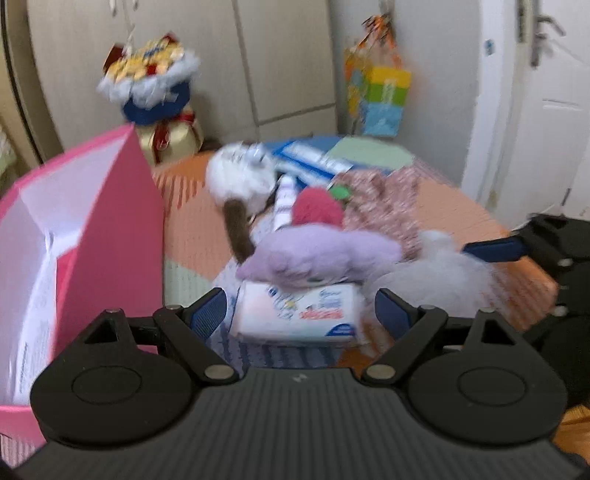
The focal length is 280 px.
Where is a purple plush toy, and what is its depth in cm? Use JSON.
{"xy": [317, 255], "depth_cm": 15.7}
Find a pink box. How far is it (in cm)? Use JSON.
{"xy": [111, 229], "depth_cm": 14.6}
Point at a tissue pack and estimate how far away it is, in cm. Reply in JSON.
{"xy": [299, 314], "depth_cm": 17.3}
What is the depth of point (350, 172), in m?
0.264
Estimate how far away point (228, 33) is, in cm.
71.4
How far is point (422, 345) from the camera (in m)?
0.069
